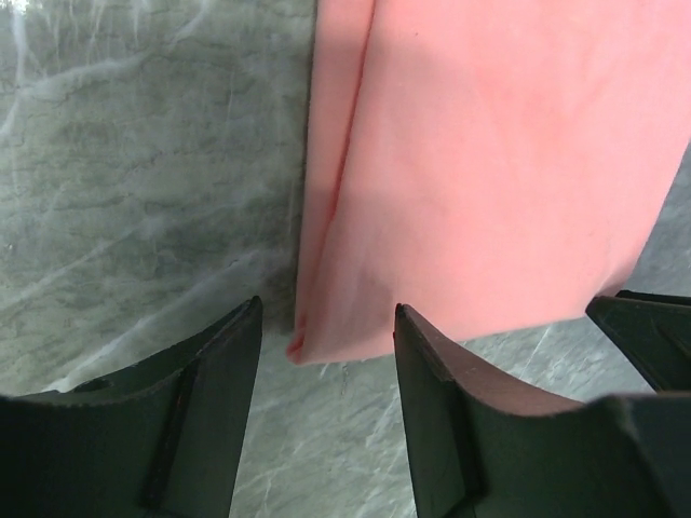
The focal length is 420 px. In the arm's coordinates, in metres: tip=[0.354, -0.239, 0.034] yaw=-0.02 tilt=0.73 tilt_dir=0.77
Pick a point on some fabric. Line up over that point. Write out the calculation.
Fabric: pixel (498, 140)
Going straight down, the gripper lands at: (316, 302)
Offset right in the image ≈ 0.080 m
Offset up in the image ≈ 0.055 m
Image right, in the arm's axes = (cos(yaw), sin(yaw)) = (cos(-0.02), sin(-0.02)) = (1.000, -0.020)
Image up, in the arm's axes = (-sin(yaw), cos(yaw)) = (0.020, 1.000)
Move = offset right × image right + offset up × image up = 0.080 × (1.000, -0.020) + 0.055 × (0.020, 1.000) = (0.081, 0.053) m
Target = tip + move = (0.354, -0.239) + (0.081, 0.053) = (0.435, -0.186) m
Length of the move = √(0.081² + 0.053²) = 0.097 m
Lined up before moving (within 0.02 m)? 0.097 ≥ 0.02, so no
